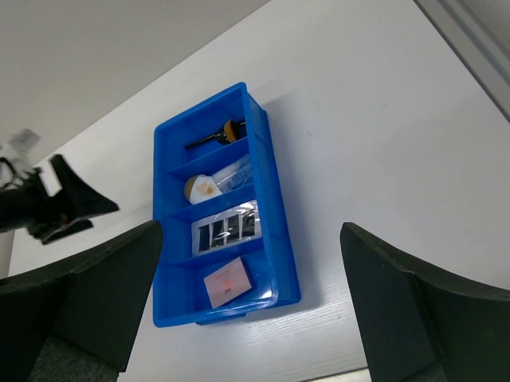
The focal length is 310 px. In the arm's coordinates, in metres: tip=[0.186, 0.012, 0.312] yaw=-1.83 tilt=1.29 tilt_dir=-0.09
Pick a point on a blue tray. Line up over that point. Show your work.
Blue tray: pixel (181, 300)
Going straight down, the gripper lands at: (375, 281)
Offset right in the image: about -0.283 m
Offset up in the image: about -0.021 m
Image right, in the arm's axes = (cos(yaw), sin(yaw)) = (cos(-1.83), sin(-1.83)) = (-0.256, -0.967)
Image up, in the arm's axes = (-sin(yaw), cos(yaw)) = (0.967, -0.256)
Move = offset right * image right + offset up * image up = -0.283 * (-0.256, -0.967) + (-0.021) * (0.967, -0.256) = (0.052, 0.279) m
New position = tip + move = (0.186, 0.012) + (0.052, 0.279) = (0.238, 0.291) m
Distance to move = sqrt(0.052^2 + 0.279^2) = 0.284 m
Lined up to begin with (within 0.02 m)? 0.284 >= 0.02, so no
